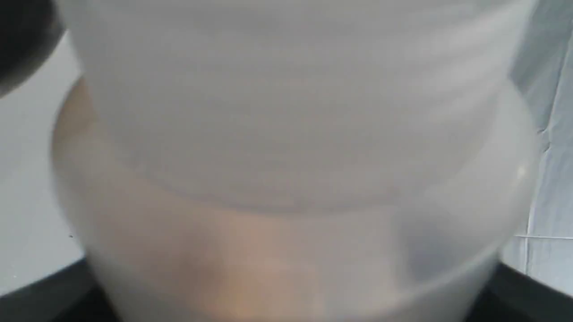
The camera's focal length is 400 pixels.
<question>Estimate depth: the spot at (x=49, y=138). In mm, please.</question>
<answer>236 millimeters</answer>
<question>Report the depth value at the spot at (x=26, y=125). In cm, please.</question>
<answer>22.2 centimeters</answer>
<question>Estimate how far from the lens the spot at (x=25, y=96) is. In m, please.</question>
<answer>0.220 meters</answer>
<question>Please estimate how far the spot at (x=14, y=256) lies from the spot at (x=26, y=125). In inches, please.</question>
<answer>2.8 inches</answer>
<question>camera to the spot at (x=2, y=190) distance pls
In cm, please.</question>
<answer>21.1 centimeters</answer>
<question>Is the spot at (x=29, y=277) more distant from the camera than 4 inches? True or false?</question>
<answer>True</answer>
